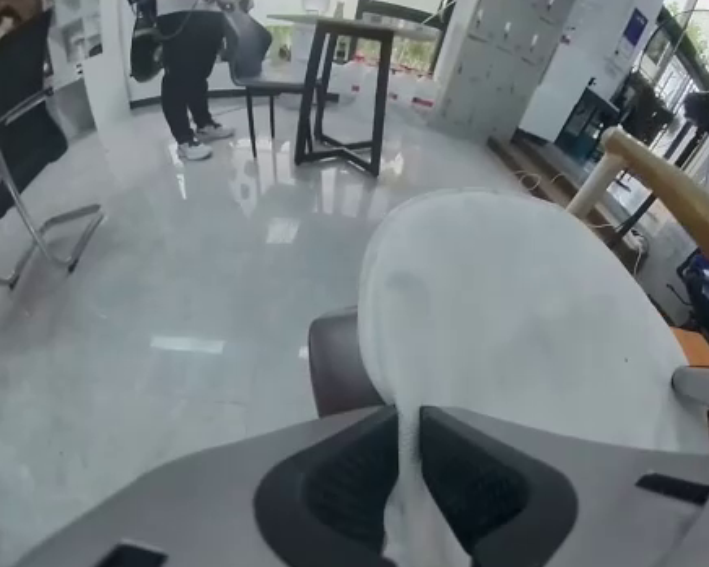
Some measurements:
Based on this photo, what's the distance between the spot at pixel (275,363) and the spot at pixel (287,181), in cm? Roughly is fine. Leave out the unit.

103

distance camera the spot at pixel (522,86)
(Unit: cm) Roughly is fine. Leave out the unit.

183

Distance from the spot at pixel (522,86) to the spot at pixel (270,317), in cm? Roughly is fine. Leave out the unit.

320

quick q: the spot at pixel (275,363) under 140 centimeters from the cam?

yes

